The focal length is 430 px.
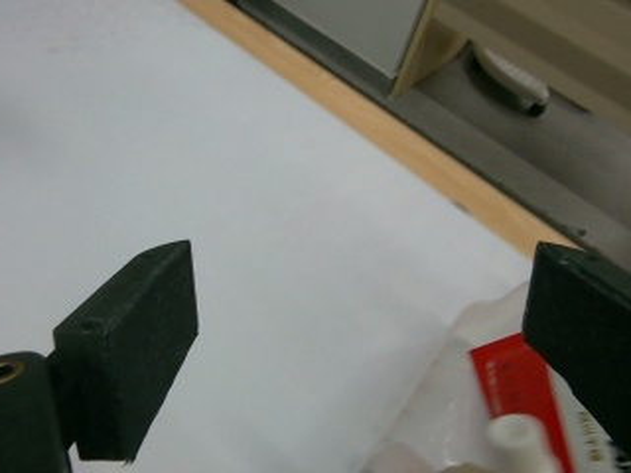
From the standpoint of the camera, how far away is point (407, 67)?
1.510 metres

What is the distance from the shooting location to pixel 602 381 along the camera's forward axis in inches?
3.02

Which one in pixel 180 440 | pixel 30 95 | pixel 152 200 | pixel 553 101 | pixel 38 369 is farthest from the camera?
pixel 553 101

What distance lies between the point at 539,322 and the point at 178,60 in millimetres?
497

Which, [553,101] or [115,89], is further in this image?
[553,101]

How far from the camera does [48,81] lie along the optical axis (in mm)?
426

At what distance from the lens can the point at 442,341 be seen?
1.136 feet

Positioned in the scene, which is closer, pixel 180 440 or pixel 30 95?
pixel 180 440

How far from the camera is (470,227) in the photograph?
1.410ft

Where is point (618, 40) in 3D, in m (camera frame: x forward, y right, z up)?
(1.101, 0.796, 0.516)

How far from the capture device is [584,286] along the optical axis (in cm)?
8.0

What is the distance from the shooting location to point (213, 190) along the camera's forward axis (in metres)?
0.388

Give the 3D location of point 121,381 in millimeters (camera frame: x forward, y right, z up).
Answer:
(68, -31, -23)

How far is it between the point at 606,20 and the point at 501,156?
1.698 feet

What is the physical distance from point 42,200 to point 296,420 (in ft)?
0.863

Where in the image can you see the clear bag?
(458, 345)

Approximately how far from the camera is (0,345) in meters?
0.271

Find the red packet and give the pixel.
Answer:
(513, 379)

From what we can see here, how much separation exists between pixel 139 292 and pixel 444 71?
1.944m
